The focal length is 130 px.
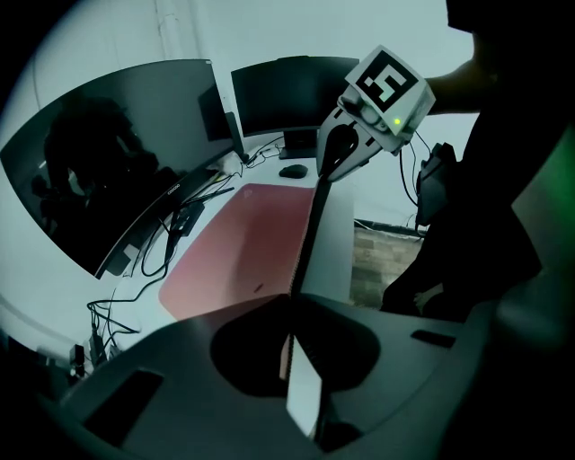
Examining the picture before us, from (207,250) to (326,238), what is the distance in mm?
278

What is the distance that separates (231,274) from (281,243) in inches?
4.74

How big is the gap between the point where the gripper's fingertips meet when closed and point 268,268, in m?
0.151

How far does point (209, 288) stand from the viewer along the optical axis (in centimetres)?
23.1

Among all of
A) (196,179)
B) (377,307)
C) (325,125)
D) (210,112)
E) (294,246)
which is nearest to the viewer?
(325,125)

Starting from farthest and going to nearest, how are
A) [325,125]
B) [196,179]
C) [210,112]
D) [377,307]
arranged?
[377,307] → [196,179] → [210,112] → [325,125]

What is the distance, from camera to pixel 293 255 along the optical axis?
265mm

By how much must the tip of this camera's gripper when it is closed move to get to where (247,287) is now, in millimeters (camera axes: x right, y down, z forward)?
(-82, 52, 119)

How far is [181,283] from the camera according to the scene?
240 millimetres

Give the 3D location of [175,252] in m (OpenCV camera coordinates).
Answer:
(-0.306, 0.060, 0.303)

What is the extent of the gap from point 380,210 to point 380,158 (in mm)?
445

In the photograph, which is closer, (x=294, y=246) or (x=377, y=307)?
(x=294, y=246)

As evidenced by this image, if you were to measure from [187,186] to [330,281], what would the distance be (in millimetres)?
566

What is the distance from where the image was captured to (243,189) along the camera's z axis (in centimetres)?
45.7

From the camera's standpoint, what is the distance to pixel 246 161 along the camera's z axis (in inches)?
25.30

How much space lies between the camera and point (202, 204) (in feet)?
1.336

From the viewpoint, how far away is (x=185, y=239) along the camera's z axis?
0.329 metres

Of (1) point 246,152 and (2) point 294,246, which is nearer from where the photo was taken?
(2) point 294,246

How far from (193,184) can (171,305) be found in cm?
44.2

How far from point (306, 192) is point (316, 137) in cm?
43.1

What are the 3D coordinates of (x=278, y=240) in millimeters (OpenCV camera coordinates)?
(-21, 23, 293)

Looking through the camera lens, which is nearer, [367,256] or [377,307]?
[377,307]

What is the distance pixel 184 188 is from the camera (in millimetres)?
423

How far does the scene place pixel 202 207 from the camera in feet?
1.330

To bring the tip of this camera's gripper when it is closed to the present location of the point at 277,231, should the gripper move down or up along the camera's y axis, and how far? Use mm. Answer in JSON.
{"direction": "up", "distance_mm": 50}

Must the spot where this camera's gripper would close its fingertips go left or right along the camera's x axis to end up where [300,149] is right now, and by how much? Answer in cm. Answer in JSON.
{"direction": "right", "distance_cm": 5.4}

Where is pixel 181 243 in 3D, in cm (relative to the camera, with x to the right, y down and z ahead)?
(-29.9, 3.7, 32.2)
